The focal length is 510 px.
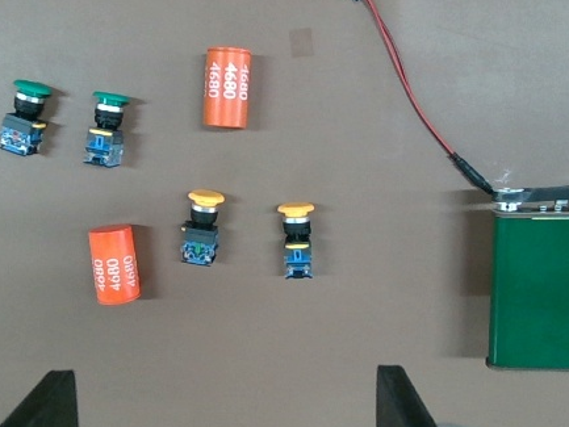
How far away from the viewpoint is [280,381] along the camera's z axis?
60.0cm

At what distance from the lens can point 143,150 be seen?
0.562 m

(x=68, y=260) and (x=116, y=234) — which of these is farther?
(x=68, y=260)

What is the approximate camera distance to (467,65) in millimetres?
534

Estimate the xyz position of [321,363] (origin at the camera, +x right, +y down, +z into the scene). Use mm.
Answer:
(42, 171, 595)

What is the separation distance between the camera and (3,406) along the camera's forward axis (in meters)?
0.616

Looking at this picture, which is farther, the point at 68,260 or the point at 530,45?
the point at 68,260

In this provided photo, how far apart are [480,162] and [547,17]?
16.2cm

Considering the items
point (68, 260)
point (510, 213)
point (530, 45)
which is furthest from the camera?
point (68, 260)

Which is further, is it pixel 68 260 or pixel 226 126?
pixel 68 260

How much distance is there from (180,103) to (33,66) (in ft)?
0.565

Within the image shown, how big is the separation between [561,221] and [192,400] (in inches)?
17.43

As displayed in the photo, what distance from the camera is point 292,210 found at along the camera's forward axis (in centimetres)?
53.7

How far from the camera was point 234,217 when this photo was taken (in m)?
0.571

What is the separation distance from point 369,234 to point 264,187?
0.417 feet

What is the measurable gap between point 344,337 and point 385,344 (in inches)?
1.83

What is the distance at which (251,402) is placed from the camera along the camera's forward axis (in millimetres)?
605

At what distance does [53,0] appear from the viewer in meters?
0.535

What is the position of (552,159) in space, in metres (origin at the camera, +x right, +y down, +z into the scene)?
(0.284, -0.058, 0.547)

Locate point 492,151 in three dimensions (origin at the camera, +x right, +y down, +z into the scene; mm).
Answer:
(221, -66, 548)

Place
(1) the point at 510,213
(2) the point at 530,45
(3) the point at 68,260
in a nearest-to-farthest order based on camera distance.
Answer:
(1) the point at 510,213
(2) the point at 530,45
(3) the point at 68,260

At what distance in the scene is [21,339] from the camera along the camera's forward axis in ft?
1.973

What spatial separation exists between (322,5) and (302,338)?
14.46 inches
